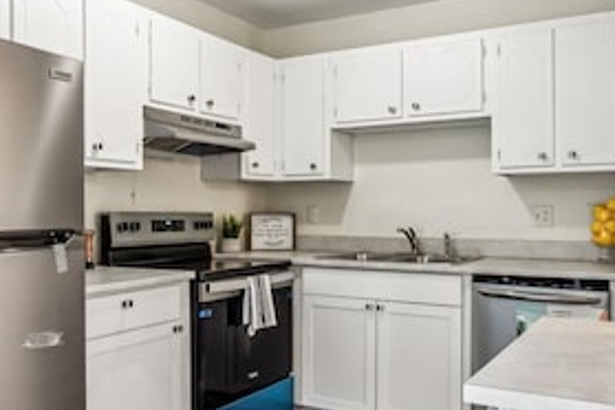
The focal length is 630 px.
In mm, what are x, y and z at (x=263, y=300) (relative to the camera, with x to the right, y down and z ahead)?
(-217, 490, 3190)

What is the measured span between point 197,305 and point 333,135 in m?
1.51

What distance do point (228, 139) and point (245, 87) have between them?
1.45 ft

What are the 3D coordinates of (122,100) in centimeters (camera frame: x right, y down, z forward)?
(-84, -48, 294)

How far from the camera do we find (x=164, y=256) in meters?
3.45

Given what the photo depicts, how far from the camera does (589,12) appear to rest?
3.37 meters

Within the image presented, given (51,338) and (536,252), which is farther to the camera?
(536,252)

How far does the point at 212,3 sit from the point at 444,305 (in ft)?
7.70

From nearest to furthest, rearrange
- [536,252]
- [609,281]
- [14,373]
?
1. [14,373]
2. [609,281]
3. [536,252]

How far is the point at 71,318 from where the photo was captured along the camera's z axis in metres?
2.00

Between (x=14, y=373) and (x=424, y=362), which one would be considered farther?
(x=424, y=362)

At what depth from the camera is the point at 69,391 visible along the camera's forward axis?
1989 millimetres

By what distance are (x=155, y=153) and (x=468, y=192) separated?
185 cm

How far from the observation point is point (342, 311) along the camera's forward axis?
3.41m

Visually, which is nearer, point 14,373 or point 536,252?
point 14,373

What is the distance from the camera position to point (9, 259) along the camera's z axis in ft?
5.98

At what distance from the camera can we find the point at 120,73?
9.62 ft

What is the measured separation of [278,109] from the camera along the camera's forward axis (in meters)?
4.00

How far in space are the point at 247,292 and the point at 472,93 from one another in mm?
1599

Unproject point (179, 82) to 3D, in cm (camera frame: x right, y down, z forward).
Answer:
(-65, -63, 328)

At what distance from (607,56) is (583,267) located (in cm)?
104

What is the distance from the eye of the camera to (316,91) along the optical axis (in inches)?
152

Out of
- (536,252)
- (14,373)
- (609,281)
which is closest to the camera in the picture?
(14,373)
